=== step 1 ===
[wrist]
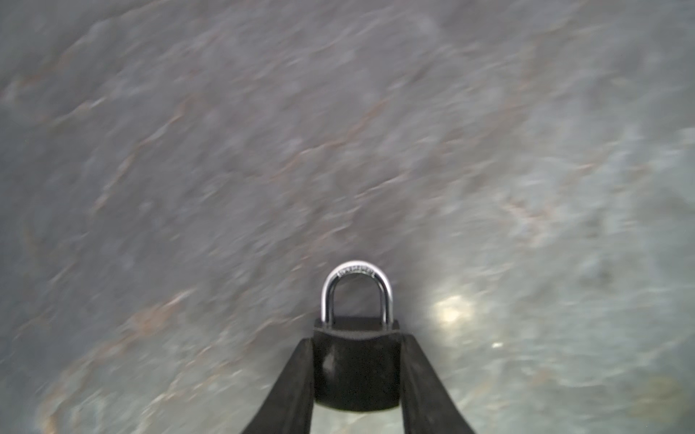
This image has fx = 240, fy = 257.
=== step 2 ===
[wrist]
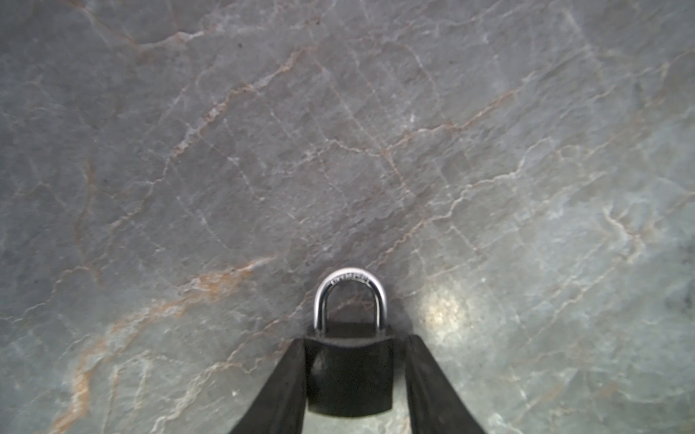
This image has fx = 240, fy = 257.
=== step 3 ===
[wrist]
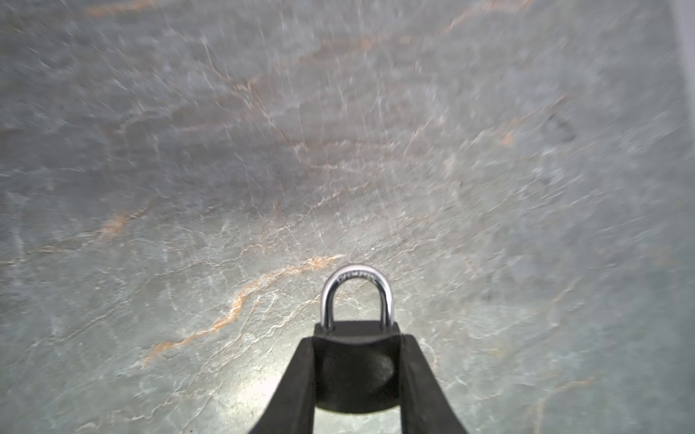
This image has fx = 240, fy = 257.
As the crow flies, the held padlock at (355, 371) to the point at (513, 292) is 25 cm.
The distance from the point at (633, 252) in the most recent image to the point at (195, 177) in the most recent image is 49 cm.
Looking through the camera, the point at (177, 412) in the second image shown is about 10 cm away.
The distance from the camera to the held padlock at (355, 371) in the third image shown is 8 cm.
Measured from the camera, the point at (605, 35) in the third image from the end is 8 cm away.
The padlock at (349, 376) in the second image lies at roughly 8 cm from the camera.
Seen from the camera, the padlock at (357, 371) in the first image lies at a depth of 8 cm.
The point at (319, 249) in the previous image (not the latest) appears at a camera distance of 9 cm.
